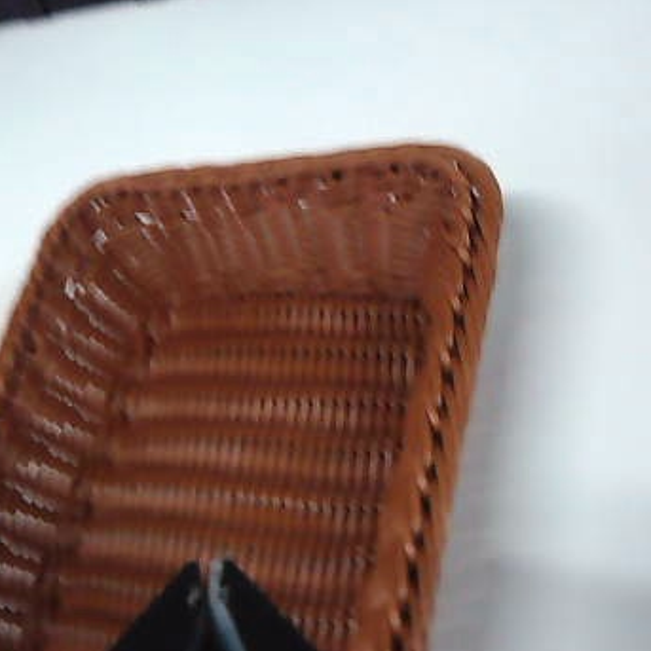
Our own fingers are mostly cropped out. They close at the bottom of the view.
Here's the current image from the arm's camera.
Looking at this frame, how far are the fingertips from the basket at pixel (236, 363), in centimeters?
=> 25.9
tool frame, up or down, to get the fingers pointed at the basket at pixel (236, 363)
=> down
